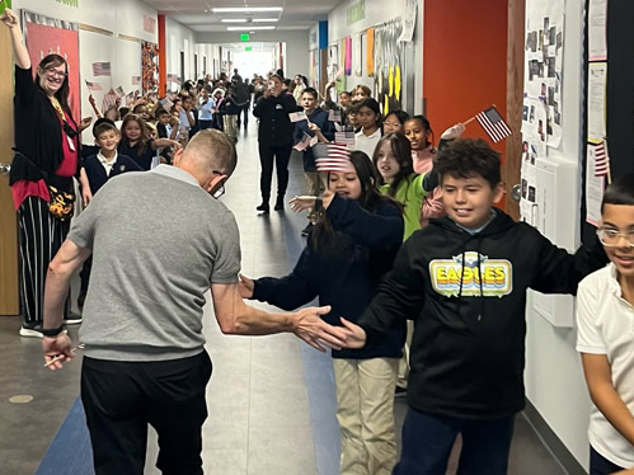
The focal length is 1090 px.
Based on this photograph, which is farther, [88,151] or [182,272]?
[88,151]

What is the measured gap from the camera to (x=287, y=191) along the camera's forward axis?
663 inches

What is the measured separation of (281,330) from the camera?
397 cm

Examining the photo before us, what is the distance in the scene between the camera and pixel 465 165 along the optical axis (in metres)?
3.30

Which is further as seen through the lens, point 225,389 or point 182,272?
point 225,389

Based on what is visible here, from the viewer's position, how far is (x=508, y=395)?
3278 mm

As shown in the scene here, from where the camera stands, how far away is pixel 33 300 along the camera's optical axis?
769 cm

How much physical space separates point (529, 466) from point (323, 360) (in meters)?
2.27

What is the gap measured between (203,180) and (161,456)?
3.27 ft

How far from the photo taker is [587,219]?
4.45 meters

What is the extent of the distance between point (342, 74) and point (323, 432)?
1538 cm

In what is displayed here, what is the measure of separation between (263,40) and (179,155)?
39.4 m

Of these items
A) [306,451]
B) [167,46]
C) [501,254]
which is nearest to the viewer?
[501,254]

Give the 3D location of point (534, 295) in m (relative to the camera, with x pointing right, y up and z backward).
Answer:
(1.09, -0.29, -5.42)

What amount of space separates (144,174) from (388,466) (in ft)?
4.91

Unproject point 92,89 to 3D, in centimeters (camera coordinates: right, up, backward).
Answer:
(-230, 152, -1120)

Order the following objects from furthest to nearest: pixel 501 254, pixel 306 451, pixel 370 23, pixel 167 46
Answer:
pixel 167 46, pixel 370 23, pixel 306 451, pixel 501 254

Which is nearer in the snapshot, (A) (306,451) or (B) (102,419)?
(B) (102,419)

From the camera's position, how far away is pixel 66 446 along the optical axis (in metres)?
5.39

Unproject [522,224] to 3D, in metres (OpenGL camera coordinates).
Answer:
(0.64, 0.04, -3.39)

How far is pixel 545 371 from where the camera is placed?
17.4 ft

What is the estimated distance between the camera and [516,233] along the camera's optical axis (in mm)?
3335

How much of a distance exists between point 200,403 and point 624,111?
1848mm
